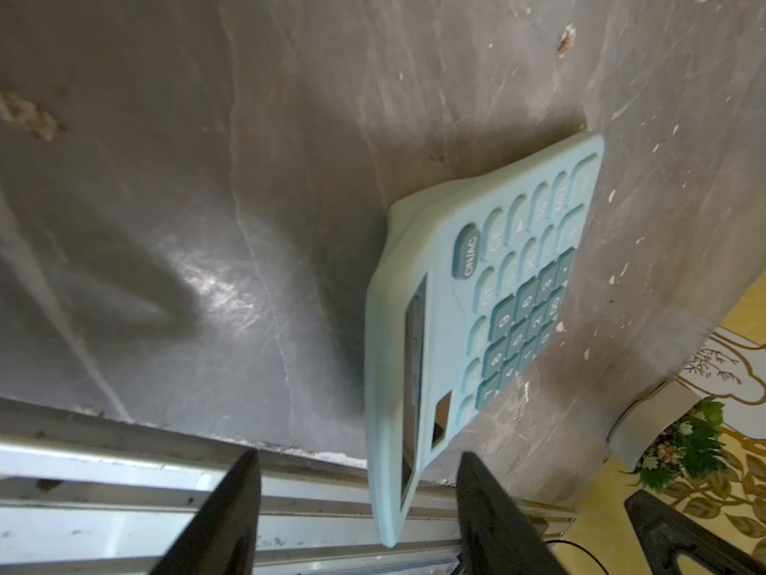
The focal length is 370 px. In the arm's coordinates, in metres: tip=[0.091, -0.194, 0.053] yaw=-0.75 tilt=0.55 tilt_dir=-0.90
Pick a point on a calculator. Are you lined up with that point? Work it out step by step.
Calculator: pixel (470, 278)
Spot straight below the gripper: (281, 350)
Gap right in the image ≈ 0.062 m
Gap up in the image ≈ 0.020 m
Image right, in the arm's axes = (cos(yaw), sin(yaw)) = (cos(-0.75), sin(-0.75)) = (0.732, -0.682)
Image up, in the arm's axes = (-sin(yaw), cos(yaw)) = (0.682, 0.732)
Move = gap right * image right + gap up * image up = 0.062 * (0.732, -0.682) + 0.020 * (0.682, 0.732) = (0.059, -0.028) m
Target = tip + move = (0.091, -0.194) + (0.059, -0.028) = (0.150, -0.222) m
Distance to move = sqrt(0.059^2 + (-0.028)^2) = 0.065 m
Lined up (within 0.02 m)? 0.065 >= 0.02, so no
